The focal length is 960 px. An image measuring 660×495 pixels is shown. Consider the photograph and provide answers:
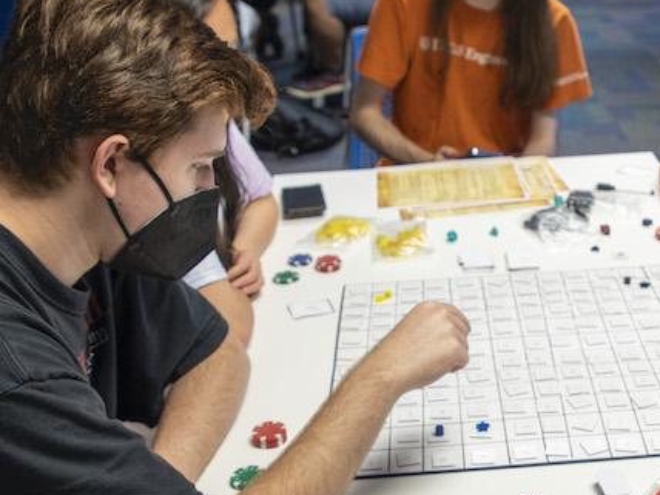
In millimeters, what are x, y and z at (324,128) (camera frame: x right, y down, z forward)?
(-13, -568, 4732)

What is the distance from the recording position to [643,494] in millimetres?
1131

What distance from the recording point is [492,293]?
167cm

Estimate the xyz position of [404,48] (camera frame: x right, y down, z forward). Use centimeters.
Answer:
(21, -54, 267)

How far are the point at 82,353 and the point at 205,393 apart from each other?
202 mm

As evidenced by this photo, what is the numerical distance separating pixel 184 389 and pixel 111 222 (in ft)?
1.09

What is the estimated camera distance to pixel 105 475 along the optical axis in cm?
96

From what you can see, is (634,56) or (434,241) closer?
(434,241)

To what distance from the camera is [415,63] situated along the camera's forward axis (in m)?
2.68

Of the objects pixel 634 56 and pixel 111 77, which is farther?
pixel 634 56

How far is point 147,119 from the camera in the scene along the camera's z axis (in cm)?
110

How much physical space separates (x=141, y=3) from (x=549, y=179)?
125cm

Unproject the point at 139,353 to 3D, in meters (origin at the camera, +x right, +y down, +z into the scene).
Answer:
(-0.27, 0.16, 1.45)

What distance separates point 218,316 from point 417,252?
0.51 m

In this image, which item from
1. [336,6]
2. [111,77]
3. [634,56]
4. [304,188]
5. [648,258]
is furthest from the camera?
[634,56]

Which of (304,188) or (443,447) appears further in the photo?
(304,188)

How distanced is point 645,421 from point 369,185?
3.64ft

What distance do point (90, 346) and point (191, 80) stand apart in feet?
1.49

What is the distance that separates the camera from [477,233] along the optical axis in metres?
1.93

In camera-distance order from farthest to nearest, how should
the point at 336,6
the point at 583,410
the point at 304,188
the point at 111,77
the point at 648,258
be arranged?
the point at 336,6, the point at 304,188, the point at 648,258, the point at 583,410, the point at 111,77

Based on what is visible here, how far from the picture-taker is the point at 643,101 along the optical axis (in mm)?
5169

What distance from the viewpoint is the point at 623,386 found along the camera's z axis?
4.43ft

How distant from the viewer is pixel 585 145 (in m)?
4.55
